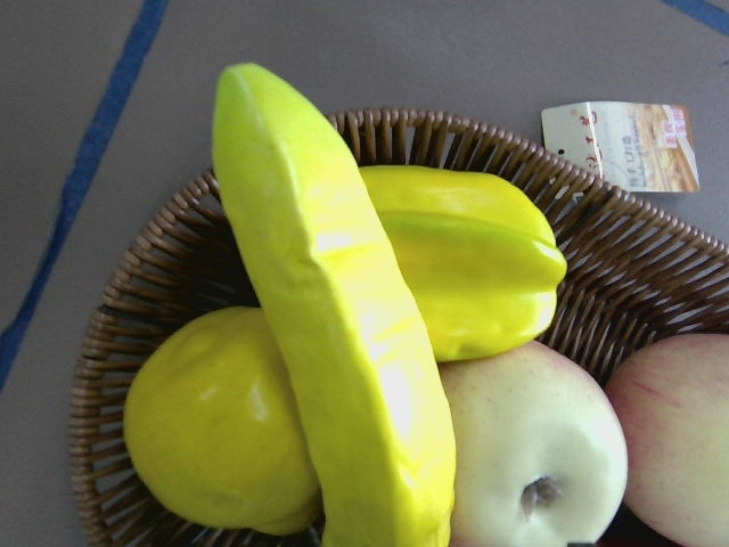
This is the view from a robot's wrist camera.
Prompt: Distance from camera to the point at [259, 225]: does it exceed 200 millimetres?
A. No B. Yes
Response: A.

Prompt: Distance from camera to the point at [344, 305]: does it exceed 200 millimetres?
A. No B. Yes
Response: A.

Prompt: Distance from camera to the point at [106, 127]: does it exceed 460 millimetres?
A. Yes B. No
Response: B.

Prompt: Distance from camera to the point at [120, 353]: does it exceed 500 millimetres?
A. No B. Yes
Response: A.

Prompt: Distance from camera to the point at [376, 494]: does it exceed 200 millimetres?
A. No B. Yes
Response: A.

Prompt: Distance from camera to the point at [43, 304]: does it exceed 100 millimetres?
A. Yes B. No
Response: A.

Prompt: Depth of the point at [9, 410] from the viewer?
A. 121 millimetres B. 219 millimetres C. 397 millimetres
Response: B.

